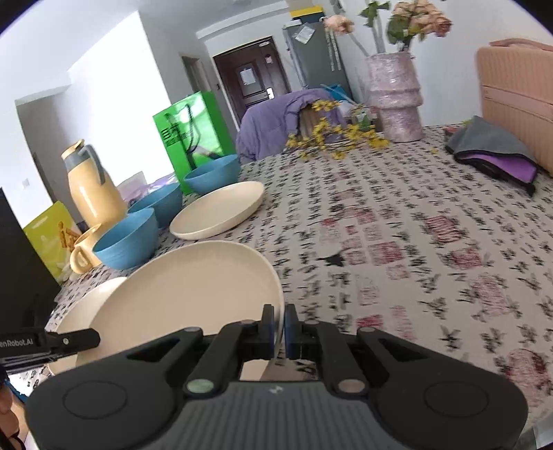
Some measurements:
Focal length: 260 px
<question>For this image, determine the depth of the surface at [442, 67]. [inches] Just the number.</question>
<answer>26.1</answer>
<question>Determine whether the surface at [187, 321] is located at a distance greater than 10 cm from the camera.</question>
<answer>Yes</answer>
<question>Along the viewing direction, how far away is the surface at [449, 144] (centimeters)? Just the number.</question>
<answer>41.5</answer>
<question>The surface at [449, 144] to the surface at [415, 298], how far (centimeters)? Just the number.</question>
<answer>41.2</answer>
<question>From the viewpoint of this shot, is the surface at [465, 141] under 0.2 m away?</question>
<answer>No</answer>
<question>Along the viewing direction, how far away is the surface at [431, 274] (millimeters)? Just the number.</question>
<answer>218</answer>
